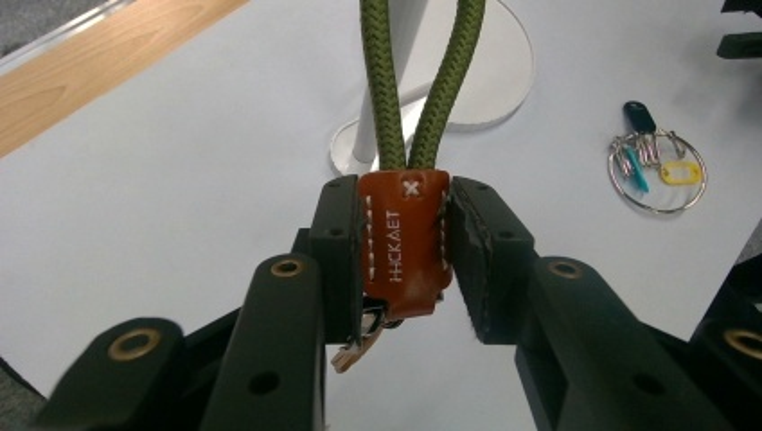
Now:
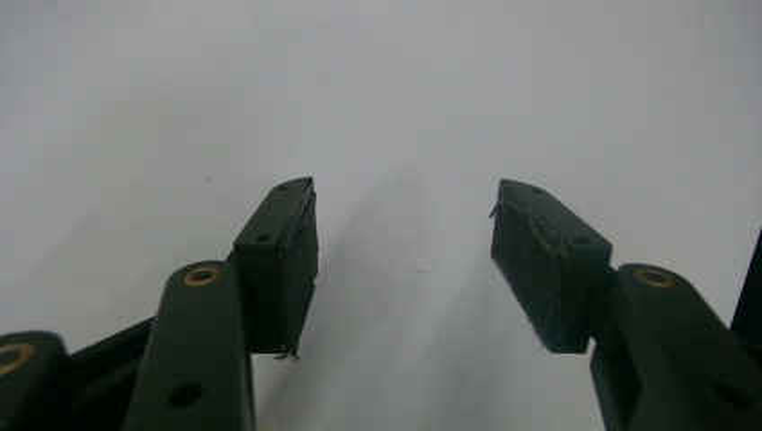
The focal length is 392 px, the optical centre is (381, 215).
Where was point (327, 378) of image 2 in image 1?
out of view
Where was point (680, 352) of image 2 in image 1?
on the gripper
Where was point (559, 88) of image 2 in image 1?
hidden
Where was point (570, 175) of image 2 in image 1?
hidden
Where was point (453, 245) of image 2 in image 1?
[502, 395]
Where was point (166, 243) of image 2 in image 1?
[377, 385]
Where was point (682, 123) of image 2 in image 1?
hidden
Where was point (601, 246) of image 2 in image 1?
on the gripper
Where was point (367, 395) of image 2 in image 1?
out of view
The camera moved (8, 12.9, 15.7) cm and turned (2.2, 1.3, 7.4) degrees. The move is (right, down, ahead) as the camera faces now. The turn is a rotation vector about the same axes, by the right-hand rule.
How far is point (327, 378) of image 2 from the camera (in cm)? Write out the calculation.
Same point in image 1: out of view, so can't triangulate
Estimated depth ≈ 12.3 cm
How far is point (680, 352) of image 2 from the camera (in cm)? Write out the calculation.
Same point in image 1: it moves with the camera, so can't triangulate
Estimated depth ≈ 5.5 cm
